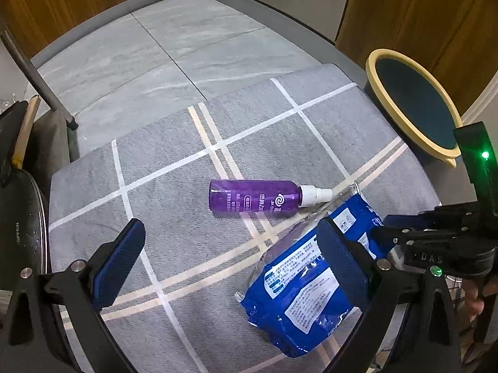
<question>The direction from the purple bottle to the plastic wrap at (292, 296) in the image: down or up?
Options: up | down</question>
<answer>down</answer>
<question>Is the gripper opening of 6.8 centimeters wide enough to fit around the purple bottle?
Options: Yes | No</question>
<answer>Yes</answer>
